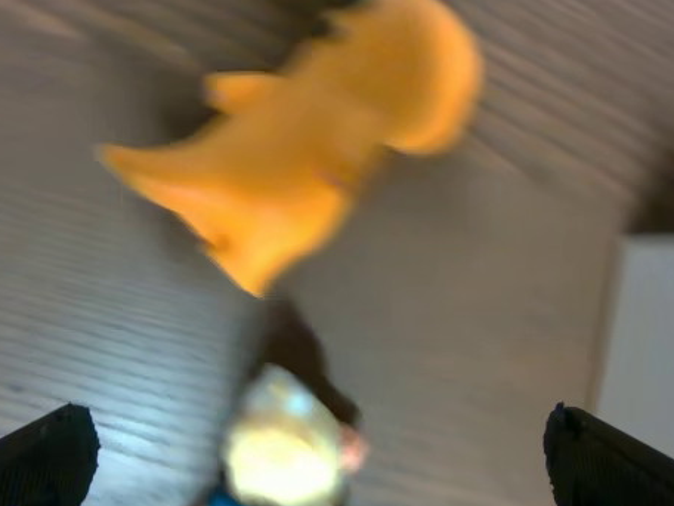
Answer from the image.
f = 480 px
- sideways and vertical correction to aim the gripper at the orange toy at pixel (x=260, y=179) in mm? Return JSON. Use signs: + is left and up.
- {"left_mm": 18, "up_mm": 25}
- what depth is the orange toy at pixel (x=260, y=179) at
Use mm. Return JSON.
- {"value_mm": 166}
